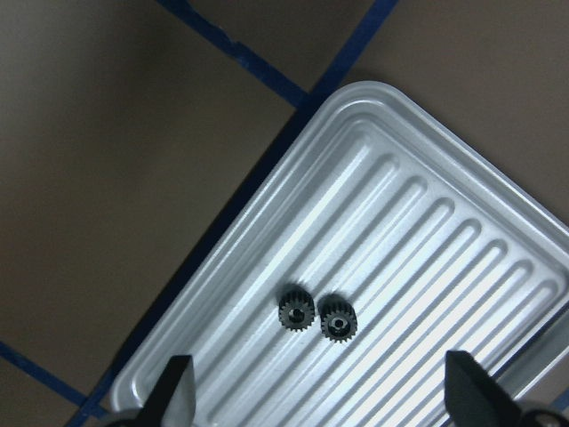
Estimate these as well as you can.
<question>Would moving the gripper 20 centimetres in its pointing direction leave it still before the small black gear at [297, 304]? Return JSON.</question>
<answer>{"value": false}</answer>
